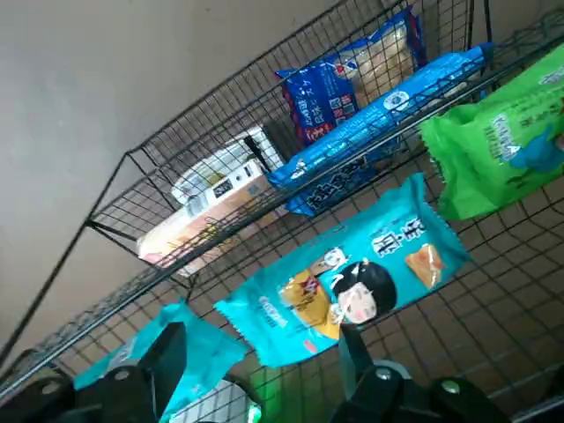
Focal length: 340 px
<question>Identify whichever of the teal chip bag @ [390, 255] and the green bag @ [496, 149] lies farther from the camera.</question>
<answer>the teal chip bag</answer>
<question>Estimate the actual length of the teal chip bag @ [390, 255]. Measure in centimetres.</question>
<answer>11.4cm</answer>
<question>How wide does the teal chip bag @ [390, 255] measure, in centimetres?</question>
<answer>4.8cm</answer>
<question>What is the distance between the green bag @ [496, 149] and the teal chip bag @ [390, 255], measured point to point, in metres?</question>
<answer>0.062m</answer>
